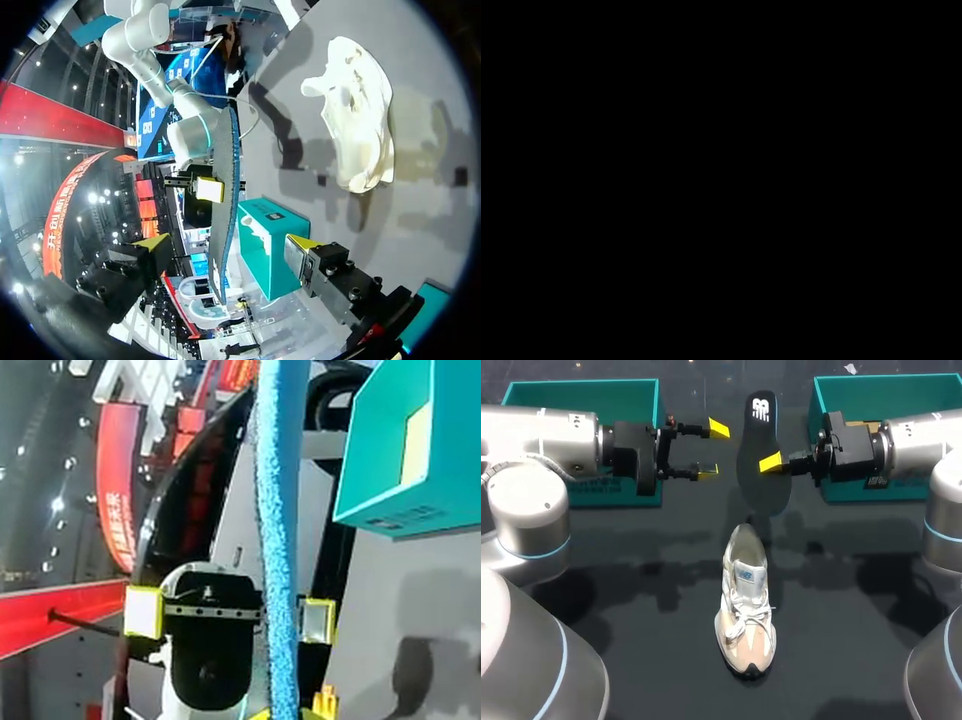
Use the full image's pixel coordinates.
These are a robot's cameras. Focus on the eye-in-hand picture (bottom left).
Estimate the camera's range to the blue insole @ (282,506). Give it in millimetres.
74 mm

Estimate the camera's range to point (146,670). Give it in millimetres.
2608 mm

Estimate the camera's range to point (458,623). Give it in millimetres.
392 mm

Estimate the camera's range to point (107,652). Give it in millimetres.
6676 mm

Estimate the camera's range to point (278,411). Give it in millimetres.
71 mm

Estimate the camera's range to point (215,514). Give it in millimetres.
2723 mm

